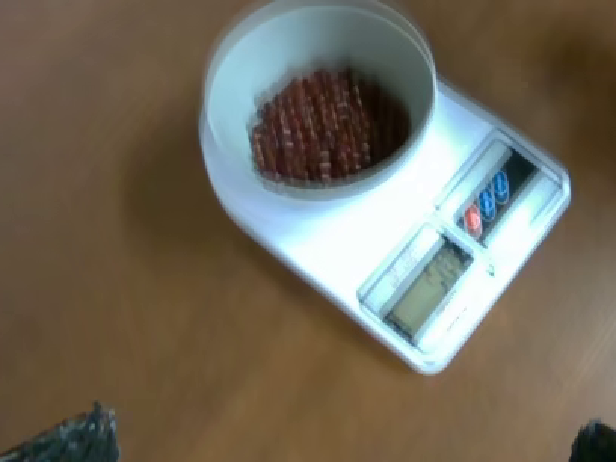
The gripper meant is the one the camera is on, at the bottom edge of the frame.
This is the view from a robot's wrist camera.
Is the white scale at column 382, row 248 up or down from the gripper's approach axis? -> down
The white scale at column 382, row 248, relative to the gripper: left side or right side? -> right
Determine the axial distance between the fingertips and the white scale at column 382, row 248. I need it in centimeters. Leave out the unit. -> 20.1
